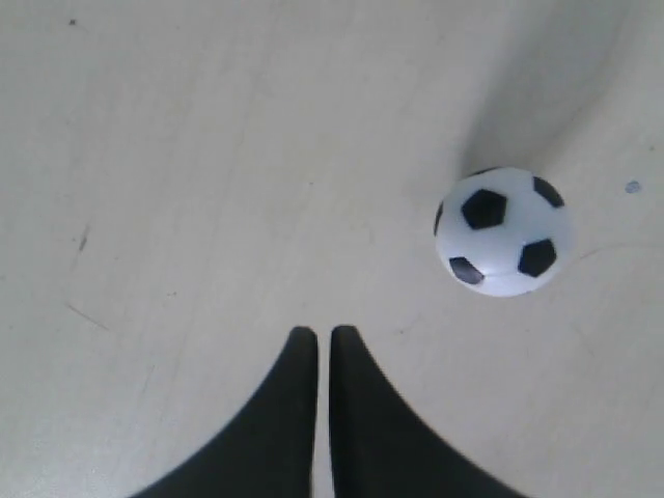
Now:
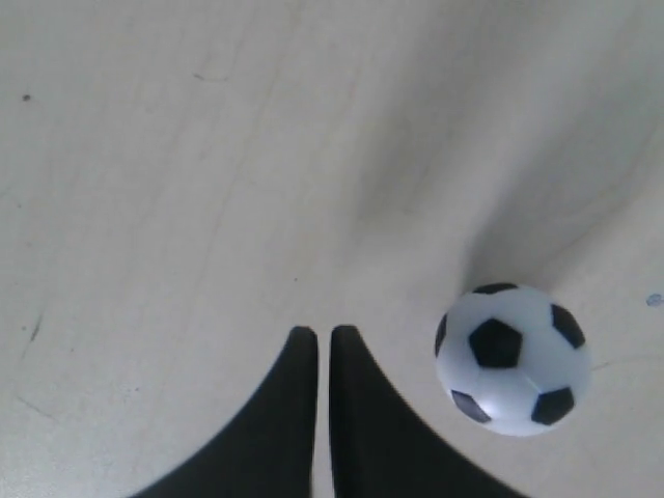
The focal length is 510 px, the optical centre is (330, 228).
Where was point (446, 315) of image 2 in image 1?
[442, 201]
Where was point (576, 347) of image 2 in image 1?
[556, 206]
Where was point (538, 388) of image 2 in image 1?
[523, 240]
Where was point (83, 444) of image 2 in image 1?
[129, 349]
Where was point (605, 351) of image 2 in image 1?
[593, 239]
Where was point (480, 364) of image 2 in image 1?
[472, 227]
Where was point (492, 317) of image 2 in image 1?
[481, 189]
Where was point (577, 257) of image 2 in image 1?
[557, 149]
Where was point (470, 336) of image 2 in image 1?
[463, 207]
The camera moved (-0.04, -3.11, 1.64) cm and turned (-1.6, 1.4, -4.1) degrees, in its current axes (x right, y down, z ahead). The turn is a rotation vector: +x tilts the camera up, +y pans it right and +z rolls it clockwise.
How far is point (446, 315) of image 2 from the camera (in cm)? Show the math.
In image 1: (442, 201)
Lens distortion: small
With the camera's turn undone = (442, 201) rotated by (1.6, -1.4, 4.1) degrees = (431, 194)
Shift in y = 194 − 315 = -121 px
Pixels from centre = 194 − 228 = -34 px
Depth = (focal length × move down − pixels from centre × move ahead) / shift = (510 × (-3.11) − (-34) × 1.64) / (-121) = (-1586.1 − (-55.76)) / (-121) = -1530.34 / (-121) = 12.6 cm
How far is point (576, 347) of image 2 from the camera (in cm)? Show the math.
In image 1: (556, 206)
Lens distortion: small
With the camera's turn undone = (556, 206) rotated by (1.6, -1.4, 4.1) degrees = (543, 208)
Shift in y = 208 − 347 = -139 px
Pixels from centre = 208 − 228 = -20 px
Depth = (focal length × move down − pixels from centre × move ahead) / shift = (510 × (-3.11) − (-20) × 1.64) / (-139) = (-1586.1 − (-32.8)) / (-139) = -1553.3 / (-139) = 11.2 cm
